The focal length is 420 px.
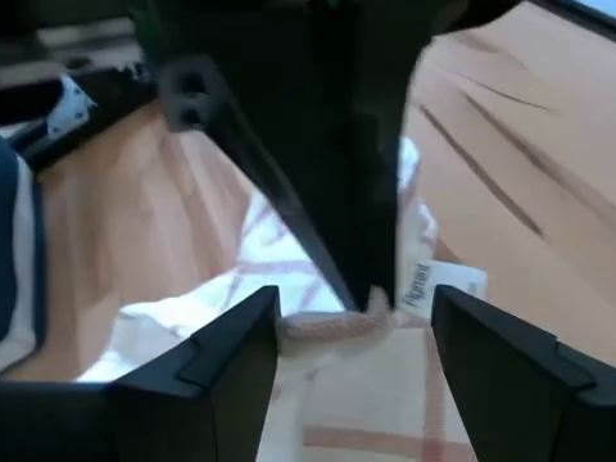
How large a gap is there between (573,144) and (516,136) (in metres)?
0.034

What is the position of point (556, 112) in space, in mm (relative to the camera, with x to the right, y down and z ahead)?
(170, -81, 284)

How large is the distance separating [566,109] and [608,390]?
0.926 ft

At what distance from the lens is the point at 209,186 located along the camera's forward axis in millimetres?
357

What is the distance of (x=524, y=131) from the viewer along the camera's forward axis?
283 millimetres

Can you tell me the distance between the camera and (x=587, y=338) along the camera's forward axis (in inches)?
8.16

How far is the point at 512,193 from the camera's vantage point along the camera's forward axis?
0.262m

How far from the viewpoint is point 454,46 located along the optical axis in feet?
1.149

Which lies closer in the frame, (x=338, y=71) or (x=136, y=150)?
(x=338, y=71)

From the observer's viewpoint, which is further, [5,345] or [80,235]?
[80,235]

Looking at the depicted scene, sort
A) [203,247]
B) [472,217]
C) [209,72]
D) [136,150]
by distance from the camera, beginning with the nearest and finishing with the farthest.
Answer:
[209,72] → [472,217] → [203,247] → [136,150]

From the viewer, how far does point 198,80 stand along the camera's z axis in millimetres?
89

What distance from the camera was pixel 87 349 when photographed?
12.03 inches

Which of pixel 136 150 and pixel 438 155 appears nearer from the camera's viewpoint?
pixel 438 155

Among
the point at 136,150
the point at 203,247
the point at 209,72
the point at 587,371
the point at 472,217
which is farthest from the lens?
the point at 136,150

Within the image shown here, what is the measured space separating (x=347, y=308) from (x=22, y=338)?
0.989ft

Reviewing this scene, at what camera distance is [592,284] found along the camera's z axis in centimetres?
21.9

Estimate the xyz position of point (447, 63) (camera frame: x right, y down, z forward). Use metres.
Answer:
(0.115, -0.138, 0.342)

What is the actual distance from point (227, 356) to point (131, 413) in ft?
0.094

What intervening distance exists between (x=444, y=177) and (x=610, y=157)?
9.8 centimetres

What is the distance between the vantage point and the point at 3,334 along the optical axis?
29.1cm

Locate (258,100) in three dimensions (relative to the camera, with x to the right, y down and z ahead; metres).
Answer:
(-0.010, -0.027, 0.086)
